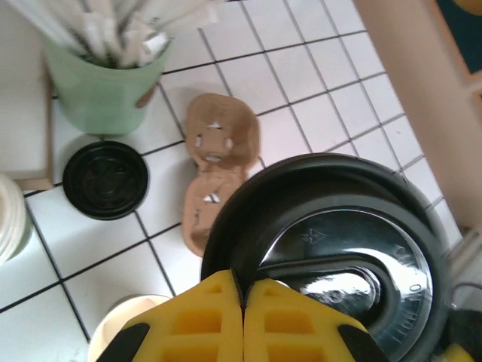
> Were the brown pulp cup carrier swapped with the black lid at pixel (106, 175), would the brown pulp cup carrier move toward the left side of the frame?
Yes
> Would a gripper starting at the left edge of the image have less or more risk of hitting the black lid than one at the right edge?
More
